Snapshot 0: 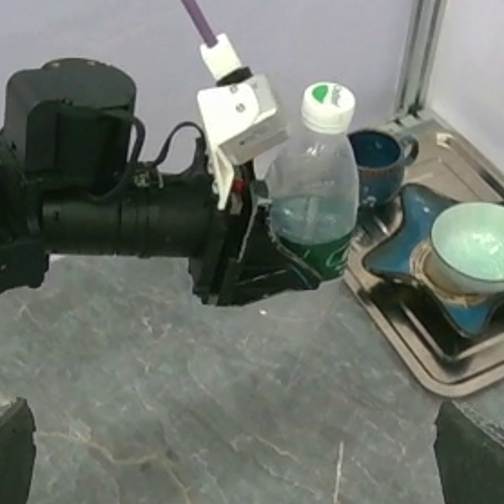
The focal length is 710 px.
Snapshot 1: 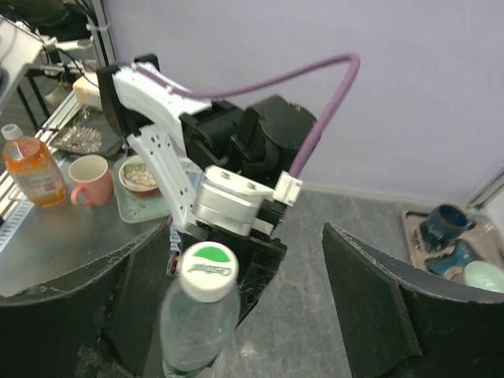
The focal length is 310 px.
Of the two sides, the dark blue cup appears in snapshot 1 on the right.
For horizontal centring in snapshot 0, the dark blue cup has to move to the left.
